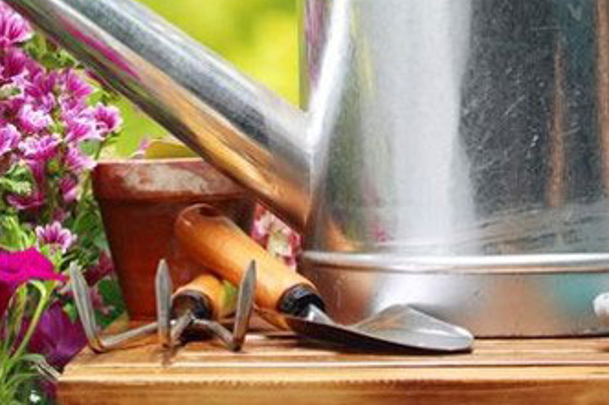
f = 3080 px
Between the garden trowel at (303, 297) and the spot at (125, 217), how far is it?
0.14 metres.

What's the depth of the spot at (11, 207) in this frame?
1.65 metres.

Distance of the garden trowel from the lens?
1.40 metres.

Distance of the spot at (22, 176) from the lens?
1.66 metres.

Distance from camera to the spot at (554, 240): does it exceed 3.3 metres?
No.

dist the spot at (11, 207) to the spot at (554, 240)?
0.37 metres.

